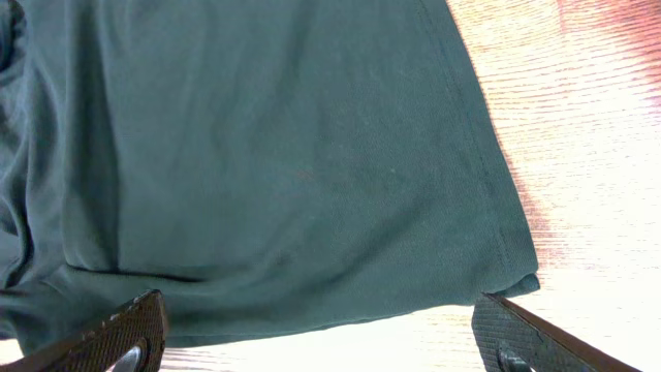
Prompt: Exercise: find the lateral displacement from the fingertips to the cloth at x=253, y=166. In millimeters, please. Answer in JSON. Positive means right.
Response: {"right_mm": -63}

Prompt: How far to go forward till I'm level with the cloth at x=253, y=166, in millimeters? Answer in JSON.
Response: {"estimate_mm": 188}

